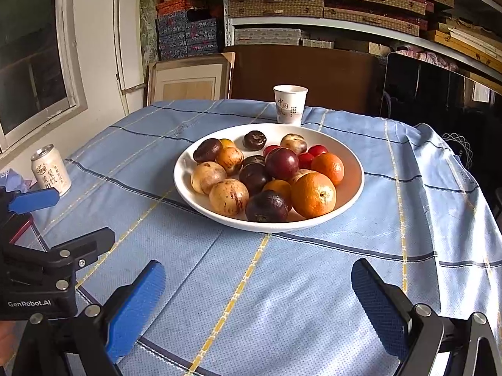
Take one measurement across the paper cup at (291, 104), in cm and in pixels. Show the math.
Physical size ≈ 6.3 cm
Endpoints: (275, 103), (305, 106)
Size in the image = √((305 − 275)² + (106 − 103)²) = 30 px
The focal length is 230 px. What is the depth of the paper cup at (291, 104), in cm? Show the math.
Distance from the camera = focal length × physical size ÷ size in the image = 230 × 6.3 ÷ 30 = 48.3 cm
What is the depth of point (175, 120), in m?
0.547
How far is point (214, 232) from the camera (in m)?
0.257
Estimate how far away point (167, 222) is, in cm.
27.0
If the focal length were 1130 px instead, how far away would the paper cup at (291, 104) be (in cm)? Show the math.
Distance from the camera = focal length × physical size ÷ size in the image = 1130 × 6.3 ÷ 30 = 237.3 cm
